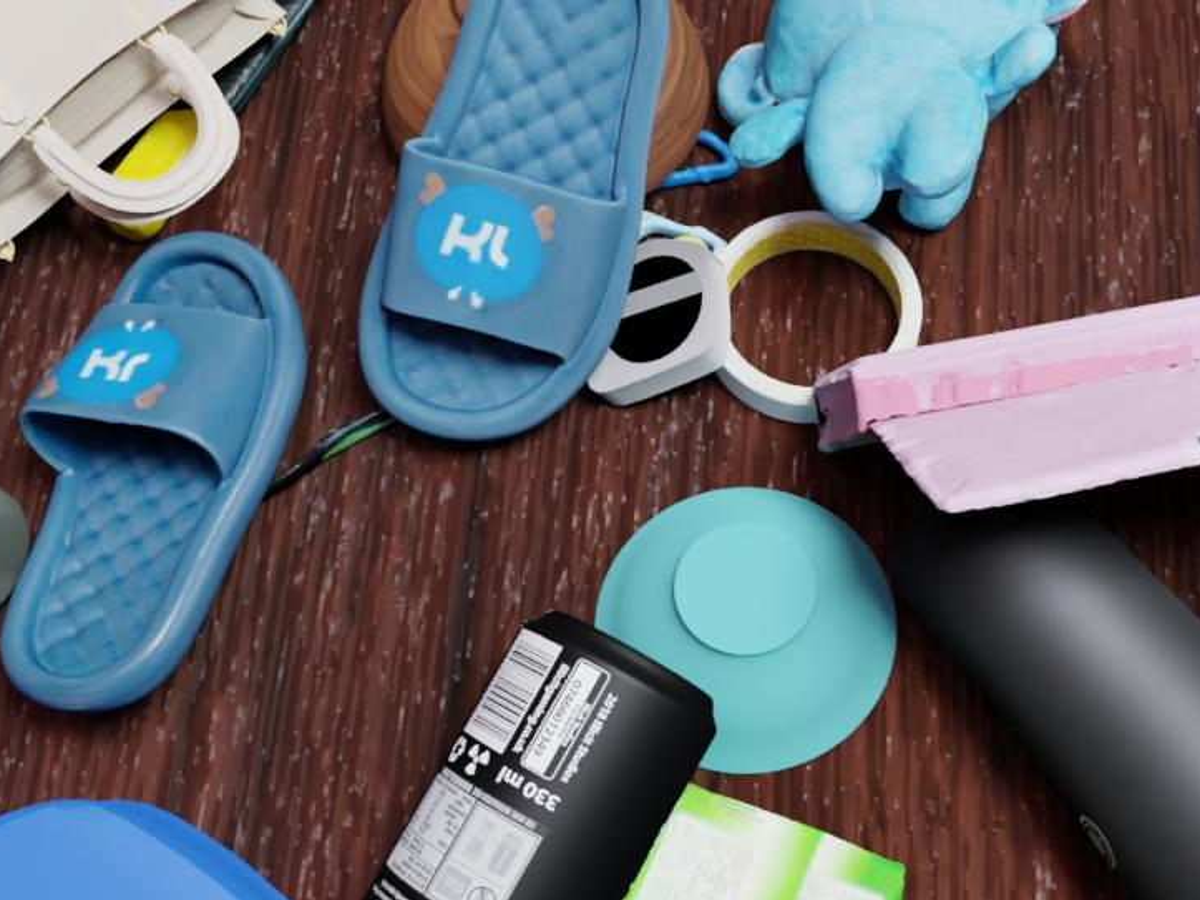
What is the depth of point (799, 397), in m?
0.643
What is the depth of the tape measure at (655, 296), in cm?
64.0
